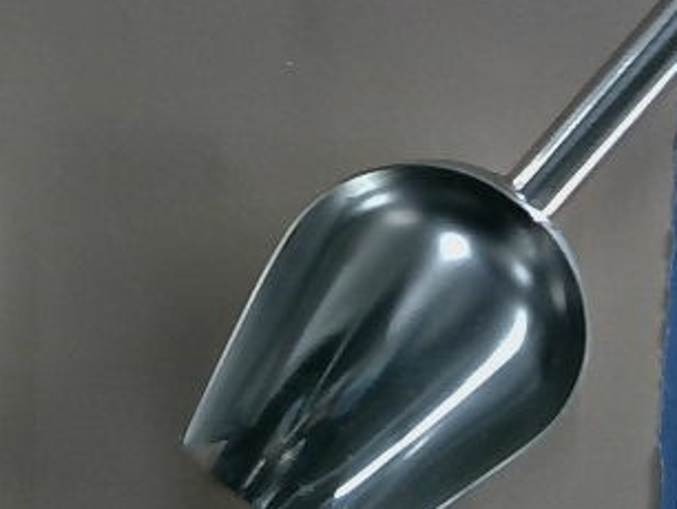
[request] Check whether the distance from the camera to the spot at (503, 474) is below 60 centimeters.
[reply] Yes.
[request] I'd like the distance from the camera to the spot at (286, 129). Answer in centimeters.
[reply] Roughly 34.4 centimeters.
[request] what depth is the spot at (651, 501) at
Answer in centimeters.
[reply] Roughly 33.6 centimeters.
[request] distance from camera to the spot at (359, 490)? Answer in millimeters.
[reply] Roughly 331 millimeters.
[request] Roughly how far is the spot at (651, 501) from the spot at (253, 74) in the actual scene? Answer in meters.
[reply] Roughly 0.195 meters.
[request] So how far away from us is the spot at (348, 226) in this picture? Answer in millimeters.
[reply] Roughly 304 millimeters.
